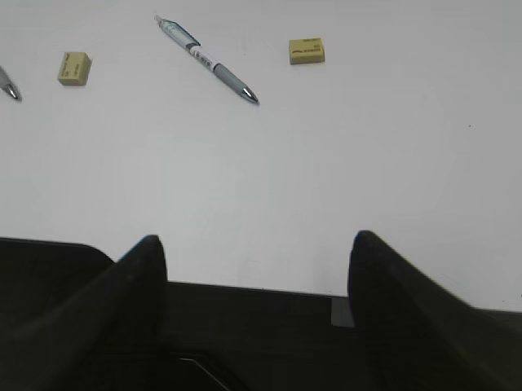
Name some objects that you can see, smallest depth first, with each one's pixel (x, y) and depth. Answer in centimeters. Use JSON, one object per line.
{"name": "silver pen", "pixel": [6, 85], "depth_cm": 38.3}
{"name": "small beige block", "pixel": [301, 50], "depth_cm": 38.5}
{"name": "small beige block", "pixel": [74, 70], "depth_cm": 38.5}
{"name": "silver pen", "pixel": [172, 29], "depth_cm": 40.3}

